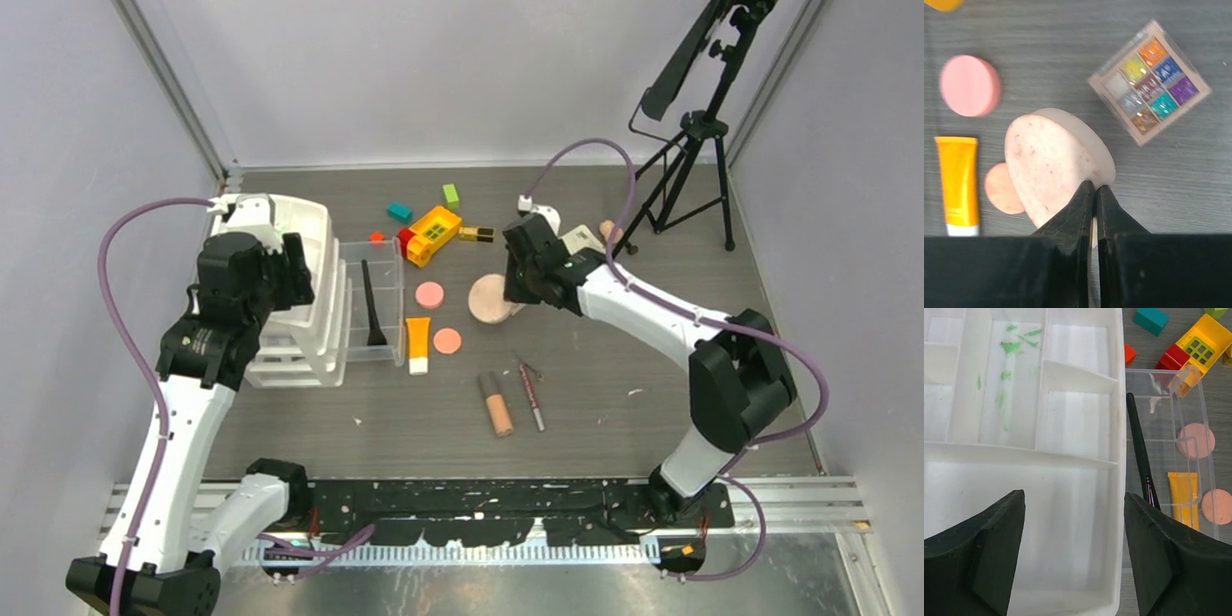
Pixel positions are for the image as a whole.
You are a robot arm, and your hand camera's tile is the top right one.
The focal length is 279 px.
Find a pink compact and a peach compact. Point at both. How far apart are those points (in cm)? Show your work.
Pink compact: at (970, 85), depth: about 25.1 cm
Peach compact: at (999, 188), depth: about 27.6 cm
Offset across the image: about 9.8 cm
Depth offset = 27.6 - 25.1 = 2.5 cm
Total distance = sqrt(offset across the image^2 + depth offset^2) = sqrt(9.8^2 + 2.5^2) = 10.1 cm
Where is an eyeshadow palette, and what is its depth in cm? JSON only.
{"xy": [1149, 82], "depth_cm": 22.4}
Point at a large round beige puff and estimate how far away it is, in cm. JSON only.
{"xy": [1053, 161], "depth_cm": 15.2}
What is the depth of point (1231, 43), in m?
0.210
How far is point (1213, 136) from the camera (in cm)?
22.6
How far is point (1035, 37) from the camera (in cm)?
24.5
